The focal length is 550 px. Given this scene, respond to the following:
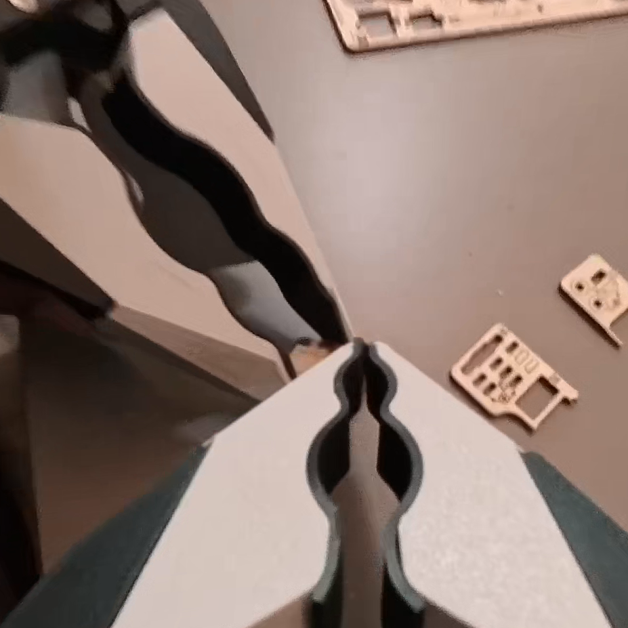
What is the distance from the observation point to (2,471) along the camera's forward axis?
211 millimetres

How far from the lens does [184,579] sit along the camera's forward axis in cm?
6.9

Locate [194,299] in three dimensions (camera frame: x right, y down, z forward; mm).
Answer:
(-28, -1, 141)

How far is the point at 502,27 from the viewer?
26.3cm

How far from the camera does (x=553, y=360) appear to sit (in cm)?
18.8

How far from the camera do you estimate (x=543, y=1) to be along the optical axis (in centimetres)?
27.2

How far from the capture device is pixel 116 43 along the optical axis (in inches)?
5.98

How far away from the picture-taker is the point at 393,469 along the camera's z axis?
0.104 metres

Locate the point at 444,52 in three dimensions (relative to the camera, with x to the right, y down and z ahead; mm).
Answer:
(61, -111, 257)

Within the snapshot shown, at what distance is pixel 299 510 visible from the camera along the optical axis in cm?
7.9

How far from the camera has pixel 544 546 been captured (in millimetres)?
70

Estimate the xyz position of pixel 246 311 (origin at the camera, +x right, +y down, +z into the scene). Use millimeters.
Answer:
(-21, 2, 194)
